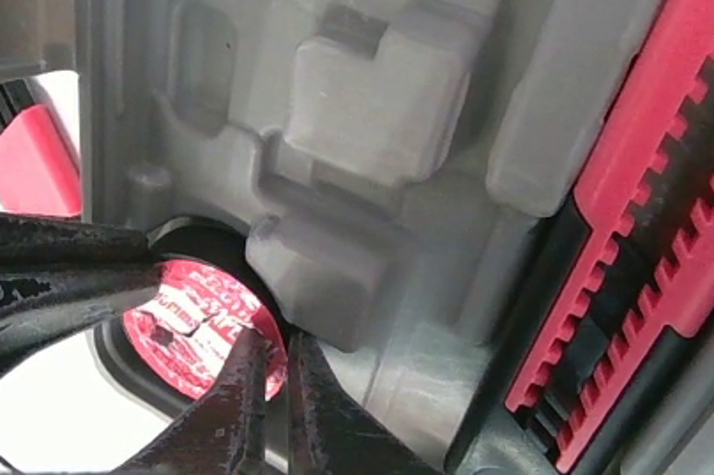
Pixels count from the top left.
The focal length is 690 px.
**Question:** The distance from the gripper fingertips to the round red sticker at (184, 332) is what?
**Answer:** About 2.1 cm straight-line.

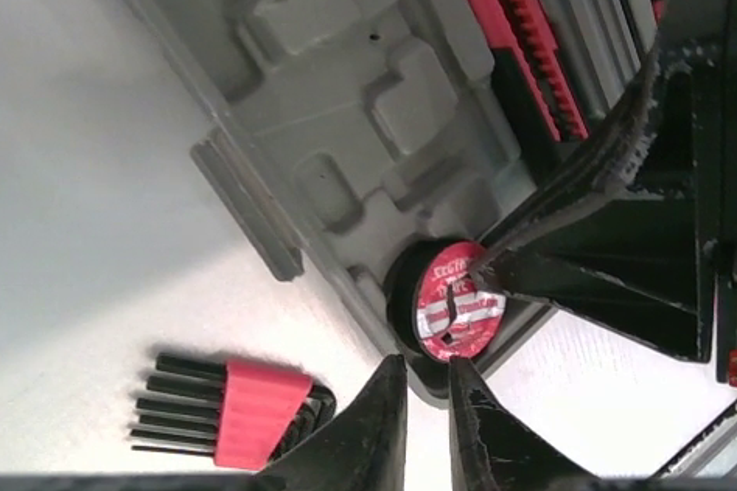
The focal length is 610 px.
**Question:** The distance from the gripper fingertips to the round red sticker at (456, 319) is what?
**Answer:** About 5.8 cm straight-line.

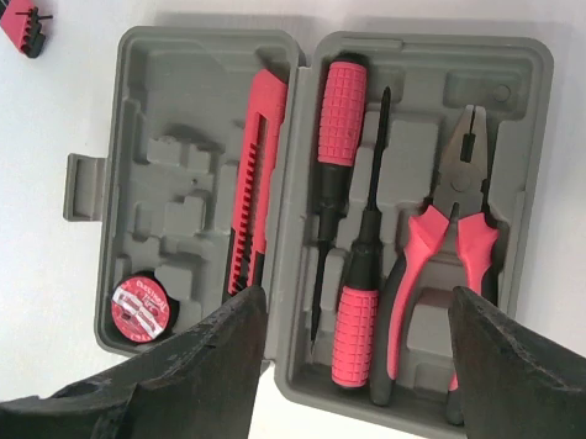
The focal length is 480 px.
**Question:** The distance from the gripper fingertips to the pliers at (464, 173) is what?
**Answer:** About 11.4 cm straight-line.

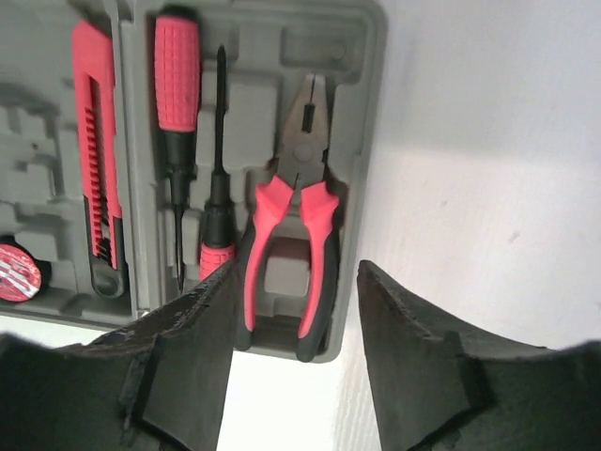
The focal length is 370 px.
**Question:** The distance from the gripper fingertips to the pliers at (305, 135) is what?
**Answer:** About 7.3 cm straight-line.

